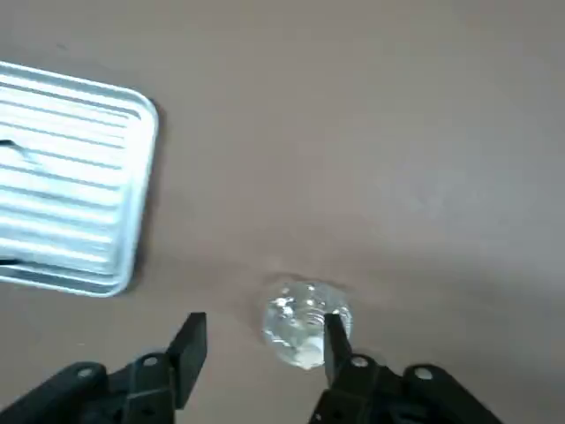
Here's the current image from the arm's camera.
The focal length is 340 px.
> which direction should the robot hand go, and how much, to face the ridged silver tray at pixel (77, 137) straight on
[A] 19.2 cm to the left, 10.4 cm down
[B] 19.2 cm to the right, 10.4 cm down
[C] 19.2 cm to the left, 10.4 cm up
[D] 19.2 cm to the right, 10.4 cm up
[C]
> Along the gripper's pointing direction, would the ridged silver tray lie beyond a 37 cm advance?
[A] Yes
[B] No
[B]
